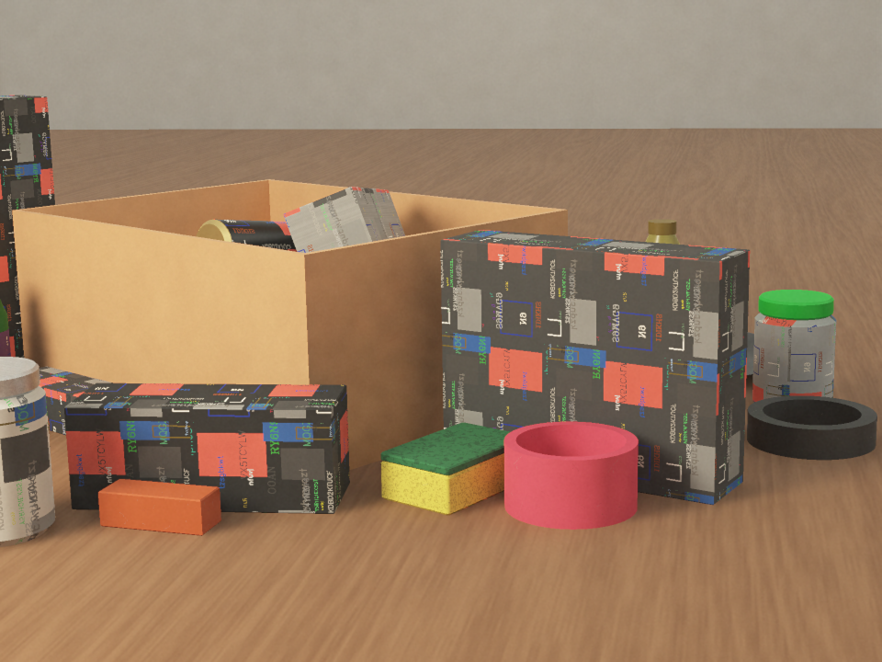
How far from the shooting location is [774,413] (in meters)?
1.169

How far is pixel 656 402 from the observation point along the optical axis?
3.300 feet

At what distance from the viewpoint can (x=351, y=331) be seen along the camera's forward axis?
42.16 inches

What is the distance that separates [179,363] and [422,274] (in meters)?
0.211

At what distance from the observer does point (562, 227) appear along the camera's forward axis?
48.67 inches

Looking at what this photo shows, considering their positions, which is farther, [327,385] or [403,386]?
[403,386]

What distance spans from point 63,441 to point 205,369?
0.470ft

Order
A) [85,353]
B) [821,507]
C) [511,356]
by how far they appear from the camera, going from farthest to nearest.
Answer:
1. [85,353]
2. [511,356]
3. [821,507]

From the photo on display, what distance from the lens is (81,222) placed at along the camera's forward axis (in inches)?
48.11

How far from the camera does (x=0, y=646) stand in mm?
792

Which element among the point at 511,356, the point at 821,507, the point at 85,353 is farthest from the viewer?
the point at 85,353

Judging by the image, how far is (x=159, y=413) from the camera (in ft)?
3.247

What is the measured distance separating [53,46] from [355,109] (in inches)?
38.95

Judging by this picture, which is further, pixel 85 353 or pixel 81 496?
pixel 85 353

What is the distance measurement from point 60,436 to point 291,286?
11.11 inches

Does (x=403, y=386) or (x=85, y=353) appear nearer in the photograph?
(x=403, y=386)

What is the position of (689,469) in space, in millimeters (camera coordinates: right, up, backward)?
(173, -96, -1002)

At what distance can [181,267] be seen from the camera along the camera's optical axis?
3.715ft

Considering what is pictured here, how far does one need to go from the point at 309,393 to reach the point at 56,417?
0.289 metres

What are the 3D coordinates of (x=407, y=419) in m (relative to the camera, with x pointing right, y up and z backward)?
(-0.026, -0.070, -1.128)

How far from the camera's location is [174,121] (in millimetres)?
4483

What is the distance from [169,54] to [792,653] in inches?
155.44

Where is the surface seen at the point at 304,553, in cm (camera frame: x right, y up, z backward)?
(-8.7, -14.3, -92.1)
